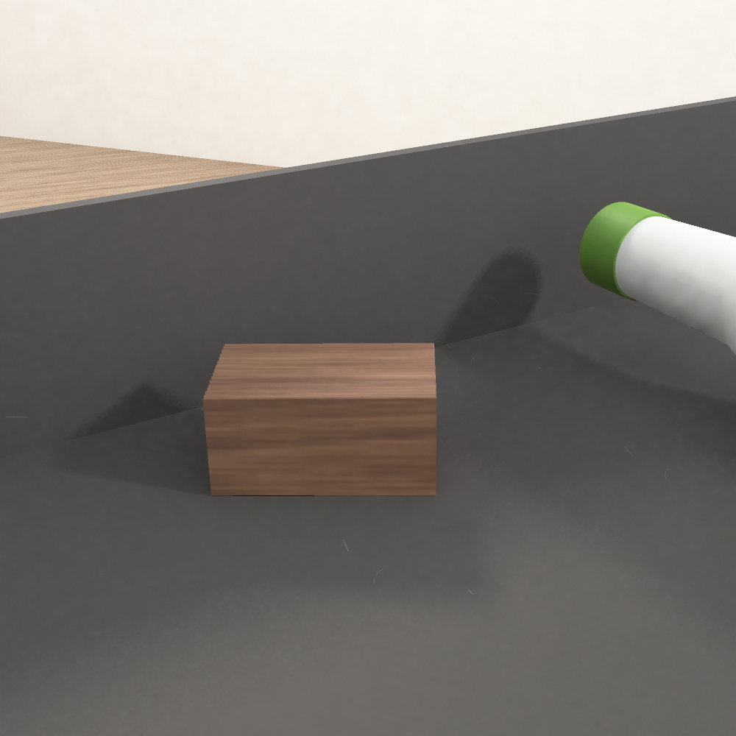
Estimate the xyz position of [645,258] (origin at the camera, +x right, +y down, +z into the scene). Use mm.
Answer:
(88, -35, 360)

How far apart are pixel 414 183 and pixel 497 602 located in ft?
0.533

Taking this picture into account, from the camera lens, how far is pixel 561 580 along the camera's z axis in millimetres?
276

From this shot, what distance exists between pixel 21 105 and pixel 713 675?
390.7 cm

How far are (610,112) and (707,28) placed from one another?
1.022 feet

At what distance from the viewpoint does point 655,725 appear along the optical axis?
0.754 feet

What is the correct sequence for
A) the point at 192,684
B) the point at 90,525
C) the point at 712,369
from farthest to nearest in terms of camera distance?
the point at 712,369
the point at 90,525
the point at 192,684

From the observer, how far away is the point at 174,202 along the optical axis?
1.114 ft

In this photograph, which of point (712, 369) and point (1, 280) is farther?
point (712, 369)

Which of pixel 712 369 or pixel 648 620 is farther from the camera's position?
pixel 712 369

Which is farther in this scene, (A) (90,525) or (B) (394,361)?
(B) (394,361)

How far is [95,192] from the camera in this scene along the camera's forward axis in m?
3.218

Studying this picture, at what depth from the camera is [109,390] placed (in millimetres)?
350

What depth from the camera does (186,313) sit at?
1.162ft

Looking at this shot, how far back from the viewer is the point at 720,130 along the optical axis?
445 mm

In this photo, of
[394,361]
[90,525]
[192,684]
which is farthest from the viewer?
[394,361]

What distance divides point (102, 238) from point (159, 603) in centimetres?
11.5

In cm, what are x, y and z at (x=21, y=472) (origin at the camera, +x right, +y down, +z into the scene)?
(-10.1, 3.0, 33.1)

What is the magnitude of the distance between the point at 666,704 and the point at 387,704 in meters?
0.058

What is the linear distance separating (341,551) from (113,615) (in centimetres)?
5.9

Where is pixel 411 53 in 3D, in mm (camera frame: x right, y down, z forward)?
(120, -859, 3107)

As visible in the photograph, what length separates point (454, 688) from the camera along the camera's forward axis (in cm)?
24.1

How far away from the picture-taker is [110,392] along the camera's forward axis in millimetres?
350
